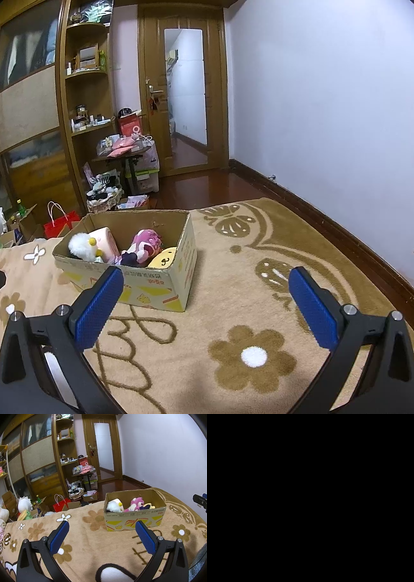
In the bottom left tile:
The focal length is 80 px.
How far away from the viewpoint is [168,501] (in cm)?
40.8

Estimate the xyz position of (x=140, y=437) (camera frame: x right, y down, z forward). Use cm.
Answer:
(76.7, -124.1, 112.5)

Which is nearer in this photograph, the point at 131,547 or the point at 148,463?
the point at 131,547

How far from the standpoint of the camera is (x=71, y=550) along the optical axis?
0.813ft

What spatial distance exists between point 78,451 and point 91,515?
1683 millimetres

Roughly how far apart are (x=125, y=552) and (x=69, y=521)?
12.44 inches

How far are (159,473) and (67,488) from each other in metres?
1.654

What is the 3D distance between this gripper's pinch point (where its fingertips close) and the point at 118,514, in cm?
13.7

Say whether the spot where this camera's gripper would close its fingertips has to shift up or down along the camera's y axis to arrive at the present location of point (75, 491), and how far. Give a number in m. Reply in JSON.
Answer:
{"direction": "up", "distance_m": 0.146}

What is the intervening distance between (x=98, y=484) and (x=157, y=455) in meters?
1.526

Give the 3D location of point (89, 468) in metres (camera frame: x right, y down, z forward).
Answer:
(-0.189, -0.454, 1.144)

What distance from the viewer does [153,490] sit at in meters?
0.334

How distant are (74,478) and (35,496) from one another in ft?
2.918

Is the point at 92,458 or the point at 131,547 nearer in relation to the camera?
the point at 131,547

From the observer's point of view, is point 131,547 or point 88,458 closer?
point 131,547

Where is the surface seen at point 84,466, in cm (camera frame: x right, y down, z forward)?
(-30.5, -52.3, 122.5)

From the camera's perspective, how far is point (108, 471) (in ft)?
6.945

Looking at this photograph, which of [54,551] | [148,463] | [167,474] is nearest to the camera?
[54,551]

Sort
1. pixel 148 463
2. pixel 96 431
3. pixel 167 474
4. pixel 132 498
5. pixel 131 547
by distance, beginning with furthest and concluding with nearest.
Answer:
pixel 96 431
pixel 148 463
pixel 167 474
pixel 132 498
pixel 131 547

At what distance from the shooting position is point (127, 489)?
1.639 metres

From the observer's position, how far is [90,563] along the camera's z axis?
0.199m

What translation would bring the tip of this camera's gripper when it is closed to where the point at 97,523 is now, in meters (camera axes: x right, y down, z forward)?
(-0.024, 0.081, 0.236)

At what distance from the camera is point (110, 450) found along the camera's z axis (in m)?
1.833

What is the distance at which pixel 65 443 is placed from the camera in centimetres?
107.8

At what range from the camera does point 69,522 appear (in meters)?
0.390

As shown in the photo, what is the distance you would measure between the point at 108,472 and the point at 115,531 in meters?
2.013

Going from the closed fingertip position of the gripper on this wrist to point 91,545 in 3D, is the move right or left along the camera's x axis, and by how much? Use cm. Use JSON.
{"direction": "left", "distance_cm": 4.4}
